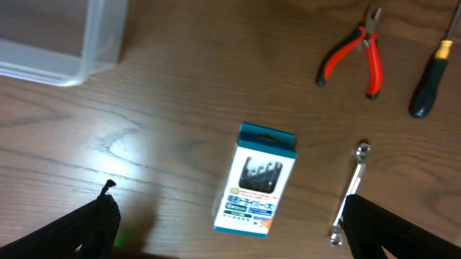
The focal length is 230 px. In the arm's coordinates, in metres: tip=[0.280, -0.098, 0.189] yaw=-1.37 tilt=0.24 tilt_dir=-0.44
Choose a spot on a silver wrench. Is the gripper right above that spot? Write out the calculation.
Silver wrench: pixel (364, 148)
Where the gripper would land: (205, 118)
Offset right in the picture ≈ 0.218 m
Offset up in the picture ≈ -0.045 m
Picture right, in the arm's axes = (cos(yaw), sin(yaw)) = (cos(-1.37), sin(-1.37)) = (0.199, -0.980)
Picture up, in the arm's axes = (-sin(yaw), cos(yaw)) = (0.980, 0.199)
Move = offset right × picture right + offset up × picture up = 0.218 × (0.199, -0.980) + (-0.045) × (0.980, 0.199) = (-0.001, -0.223) m
New position = tip + move = (0.280, -0.098) + (-0.001, -0.223) = (0.279, -0.321) m
Length of the move = √((-0.001)² + (-0.223)²) = 0.223 m
Lined up (within 0.02 m)? 0.223 ≥ 0.02, so no
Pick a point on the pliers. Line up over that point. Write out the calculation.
Pliers: pixel (365, 34)
Where the gripper would land: (205, 118)
Offset right in the picture ≈ 0.191 m
Offset up in the picture ≈ 0.101 m
Picture right, in the arm's axes = (cos(yaw), sin(yaw)) = (cos(-1.37), sin(-1.37)) = (0.199, -0.980)
Picture up, in the arm's axes = (-sin(yaw), cos(yaw)) = (0.980, 0.199)
Move = offset right × picture right + offset up × picture up = 0.191 × (0.199, -0.980) + 0.101 × (0.980, 0.199) = (0.137, -0.167) m
New position = tip + move = (0.280, -0.098) + (0.137, -0.167) = (0.417, -0.265) m
Length of the move = √(0.137² + (-0.167)²) = 0.216 m
Lined up to begin with (within 0.02 m)? 0.216 ≥ 0.02, so no
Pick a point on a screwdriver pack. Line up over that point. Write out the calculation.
Screwdriver pack: pixel (264, 153)
Where the gripper would land: (205, 118)
Offset right in the picture ≈ 0.071 m
Offset up in the picture ≈ -0.041 m
Picture right, in the arm's axes = (cos(yaw), sin(yaw)) = (cos(-1.37), sin(-1.37)) = (0.199, -0.980)
Picture up, in the arm's axes = (-sin(yaw), cos(yaw)) = (0.980, 0.199)
Move = offset right × picture right + offset up × picture up = 0.071 × (0.199, -0.980) + (-0.041) × (0.980, 0.199) = (-0.026, -0.078) m
New position = tip + move = (0.280, -0.098) + (-0.026, -0.078) = (0.254, -0.176) m
Length of the move = √((-0.026)² + (-0.078)²) = 0.082 m
Lined up to begin with (within 0.02 m)? 0.082 ≥ 0.02, so no
